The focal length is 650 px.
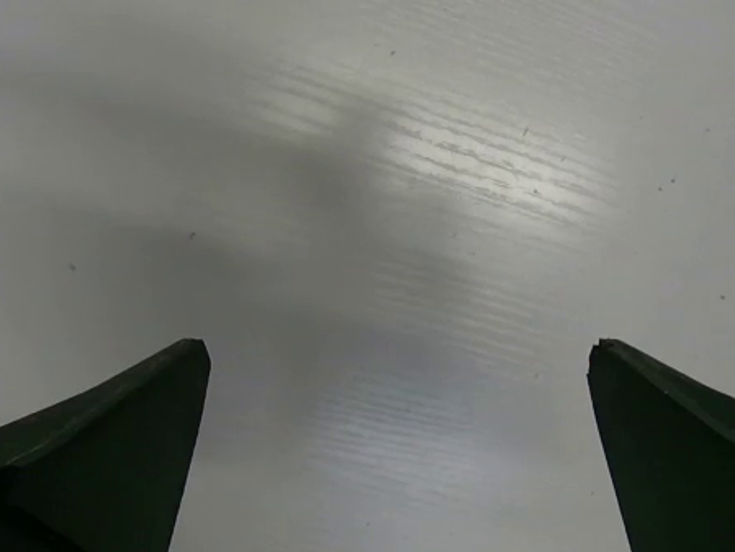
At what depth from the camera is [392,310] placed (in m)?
0.226

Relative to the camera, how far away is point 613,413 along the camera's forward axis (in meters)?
0.132

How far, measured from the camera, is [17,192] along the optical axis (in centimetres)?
21.4

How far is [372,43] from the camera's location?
0.684 feet

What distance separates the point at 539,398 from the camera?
0.234m

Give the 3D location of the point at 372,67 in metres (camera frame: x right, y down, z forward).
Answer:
(0.002, -0.068, 0.210)

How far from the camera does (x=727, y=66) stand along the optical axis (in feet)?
0.697

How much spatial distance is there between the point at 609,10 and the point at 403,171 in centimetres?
8.8

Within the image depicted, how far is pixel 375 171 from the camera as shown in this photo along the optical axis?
21.6 cm

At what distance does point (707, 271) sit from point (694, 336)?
2.5 centimetres

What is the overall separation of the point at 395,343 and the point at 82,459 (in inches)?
5.59

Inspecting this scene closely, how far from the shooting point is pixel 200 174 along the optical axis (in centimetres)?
21.5

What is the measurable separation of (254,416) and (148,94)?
0.115m

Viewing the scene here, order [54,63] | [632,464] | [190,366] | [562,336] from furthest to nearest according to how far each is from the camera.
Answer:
[562,336] > [54,63] > [190,366] > [632,464]

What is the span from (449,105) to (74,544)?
16.7 cm

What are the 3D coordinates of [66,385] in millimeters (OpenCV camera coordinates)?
(-103, 38, 227)

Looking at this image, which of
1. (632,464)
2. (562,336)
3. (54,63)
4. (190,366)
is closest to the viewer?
(632,464)

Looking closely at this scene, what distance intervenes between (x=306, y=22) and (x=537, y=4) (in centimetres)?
7.6

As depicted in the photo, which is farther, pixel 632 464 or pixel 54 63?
pixel 54 63

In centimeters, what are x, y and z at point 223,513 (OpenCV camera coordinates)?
(-5.2, 8.6, 23.8)

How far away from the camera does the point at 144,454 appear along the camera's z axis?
0.118m

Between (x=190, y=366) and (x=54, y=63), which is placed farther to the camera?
(x=54, y=63)

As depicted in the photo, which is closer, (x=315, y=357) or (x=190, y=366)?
(x=190, y=366)
